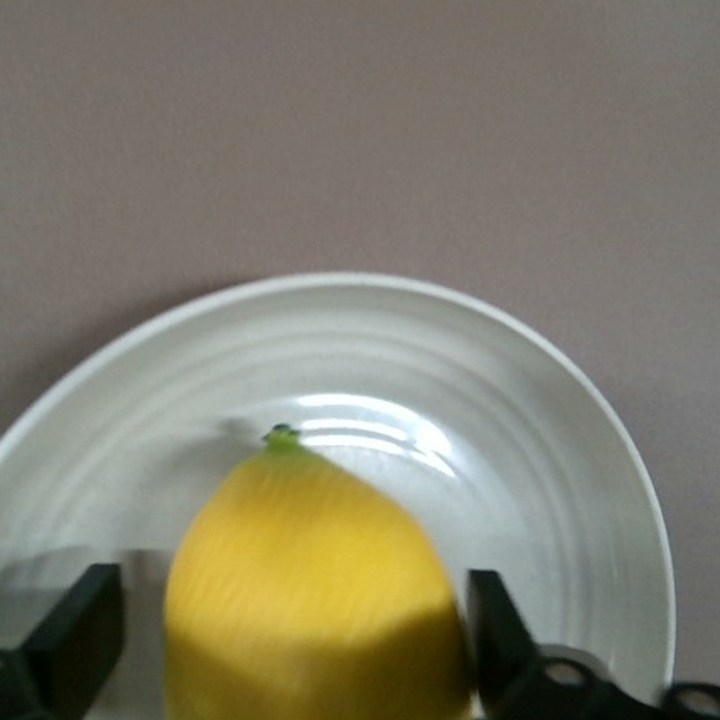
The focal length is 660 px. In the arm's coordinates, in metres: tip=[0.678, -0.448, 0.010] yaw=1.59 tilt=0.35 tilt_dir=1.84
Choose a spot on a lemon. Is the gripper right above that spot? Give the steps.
Lemon: at (312, 606)
Spot straight below the gripper: (294, 606)
Gap right in the image ≈ -0.007 m (measured in the arm's xy plane; from this camera angle, the point appears right of the landing spot)
Gap up in the image ≈ 0.014 m
Image right, in the arm's axes = (cos(yaw), sin(yaw)) = (cos(1.59), sin(1.59)) = (-0.019, 1.000)
Image up, in the arm's axes = (-sin(yaw), cos(yaw)) = (-1.000, -0.019)
Move = gap right × image right + gap up × image up = -0.007 × (-0.019, 1.000) + 0.014 × (-1.000, -0.019) = (-0.014, -0.007) m
Goal = tip + move = (0.678, -0.448) + (-0.014, -0.007) = (0.664, -0.455) m
Length of the move = √((-0.014)² + (-0.007)²) = 0.016 m
Lined up (within 0.02 m)? 0.016 < 0.02, so yes
